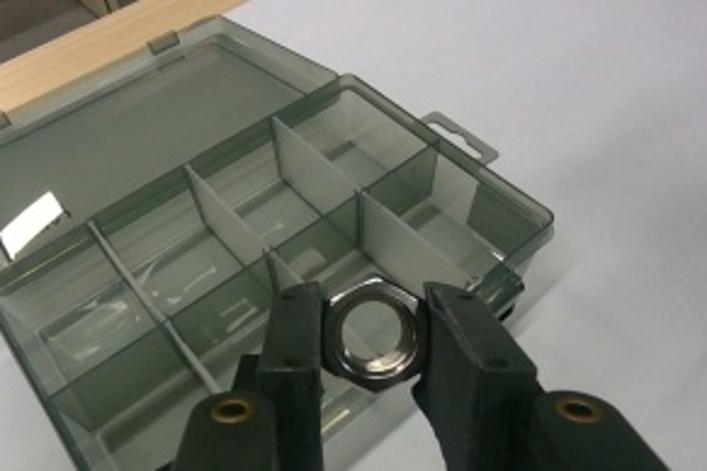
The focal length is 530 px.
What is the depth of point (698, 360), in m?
0.220
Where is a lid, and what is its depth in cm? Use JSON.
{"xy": [57, 156], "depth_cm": 28.9}
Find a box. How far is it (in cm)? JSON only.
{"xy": [263, 166], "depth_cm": 27.8}
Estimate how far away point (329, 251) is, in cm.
24.0
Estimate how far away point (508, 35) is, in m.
0.346
